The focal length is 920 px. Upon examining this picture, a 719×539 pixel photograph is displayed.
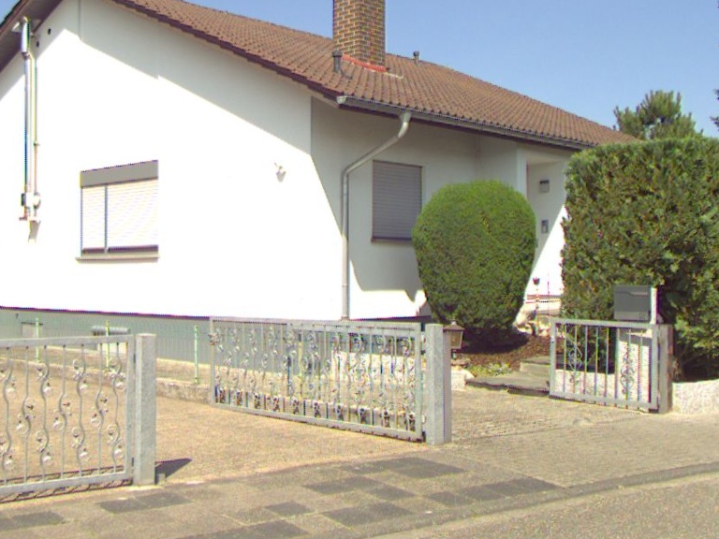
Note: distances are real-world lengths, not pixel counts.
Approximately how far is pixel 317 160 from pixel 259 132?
107 centimetres

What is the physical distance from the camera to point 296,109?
13.8m

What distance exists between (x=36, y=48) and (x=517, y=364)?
11.9 metres

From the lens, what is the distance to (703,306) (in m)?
11.5

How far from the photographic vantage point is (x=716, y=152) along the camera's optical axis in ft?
38.1

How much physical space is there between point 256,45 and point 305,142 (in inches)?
61.5

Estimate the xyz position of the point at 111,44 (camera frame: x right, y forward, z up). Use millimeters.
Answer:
(-4639, 16750, 4074)

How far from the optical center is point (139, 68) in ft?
53.2

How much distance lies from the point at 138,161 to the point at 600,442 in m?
10.5

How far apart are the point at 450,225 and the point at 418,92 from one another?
1.94 meters

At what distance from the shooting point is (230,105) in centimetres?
1471

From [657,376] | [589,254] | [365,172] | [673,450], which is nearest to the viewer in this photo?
[673,450]

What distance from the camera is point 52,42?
1791 cm

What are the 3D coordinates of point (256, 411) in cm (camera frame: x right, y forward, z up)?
(-101, 887, -132)

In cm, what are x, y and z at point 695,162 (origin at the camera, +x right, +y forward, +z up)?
(365, 1128, 116)

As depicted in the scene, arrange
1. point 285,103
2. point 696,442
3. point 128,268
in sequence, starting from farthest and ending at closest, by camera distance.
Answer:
point 128,268 > point 285,103 > point 696,442

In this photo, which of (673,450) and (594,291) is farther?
(594,291)

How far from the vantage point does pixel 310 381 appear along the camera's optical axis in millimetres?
11155

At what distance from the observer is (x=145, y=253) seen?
1612 cm

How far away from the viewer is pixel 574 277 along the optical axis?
1203cm

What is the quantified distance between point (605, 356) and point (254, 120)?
19.6 ft

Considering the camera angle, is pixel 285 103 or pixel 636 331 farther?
pixel 285 103

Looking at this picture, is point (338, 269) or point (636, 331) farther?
point (338, 269)
